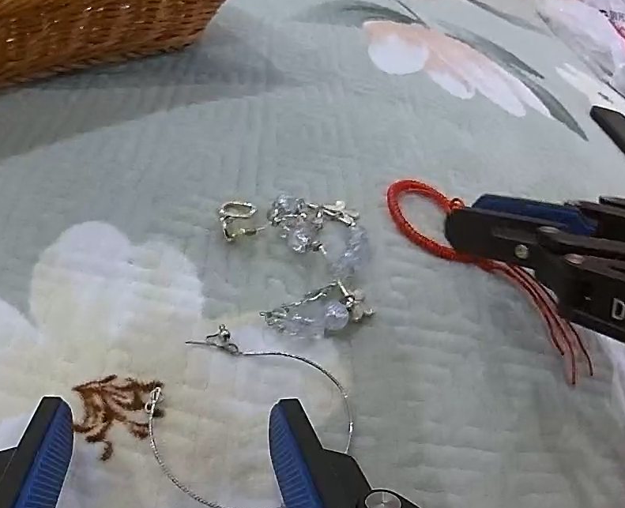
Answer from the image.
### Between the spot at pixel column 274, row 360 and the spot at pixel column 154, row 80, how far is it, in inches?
6.8 inches

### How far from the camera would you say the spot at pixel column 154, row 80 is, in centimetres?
24.4 centimetres

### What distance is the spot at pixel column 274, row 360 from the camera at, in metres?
0.150 metres

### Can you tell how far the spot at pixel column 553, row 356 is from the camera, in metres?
0.187 metres

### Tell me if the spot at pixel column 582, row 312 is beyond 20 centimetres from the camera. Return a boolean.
False

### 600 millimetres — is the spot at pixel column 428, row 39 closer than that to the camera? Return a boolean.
True

